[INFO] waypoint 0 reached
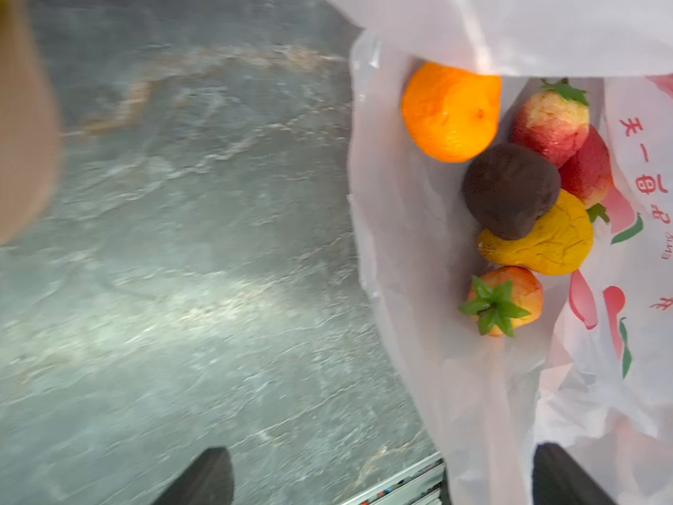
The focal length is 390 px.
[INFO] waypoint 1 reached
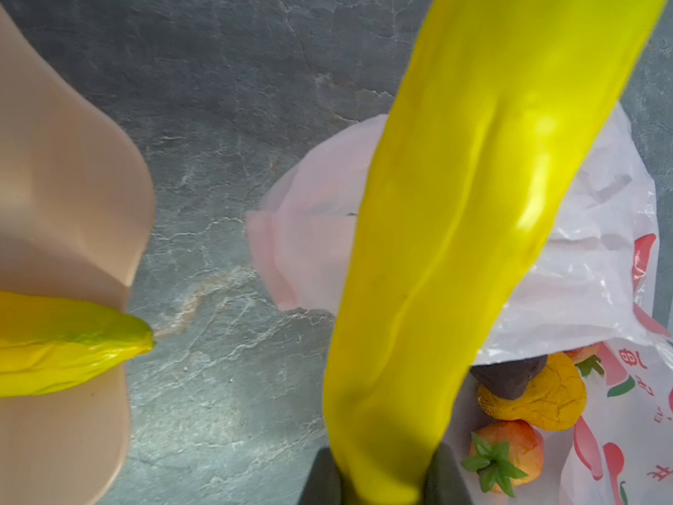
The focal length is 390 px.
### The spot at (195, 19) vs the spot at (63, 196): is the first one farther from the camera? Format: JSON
{"value": true}

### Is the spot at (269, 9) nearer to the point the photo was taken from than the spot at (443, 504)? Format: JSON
{"value": false}

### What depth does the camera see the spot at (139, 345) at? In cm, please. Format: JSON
{"value_cm": 14.6}

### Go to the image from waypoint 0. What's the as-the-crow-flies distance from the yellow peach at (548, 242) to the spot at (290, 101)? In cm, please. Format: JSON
{"value_cm": 20.4}

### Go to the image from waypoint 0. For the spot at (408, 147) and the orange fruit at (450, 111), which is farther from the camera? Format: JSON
{"value": "spot at (408, 147)"}

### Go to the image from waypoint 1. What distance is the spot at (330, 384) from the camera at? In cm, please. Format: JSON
{"value_cm": 8.6}

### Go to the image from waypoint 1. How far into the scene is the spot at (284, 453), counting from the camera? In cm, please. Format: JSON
{"value_cm": 25.4}

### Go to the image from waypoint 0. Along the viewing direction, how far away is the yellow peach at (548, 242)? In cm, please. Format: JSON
{"value_cm": 27.6}

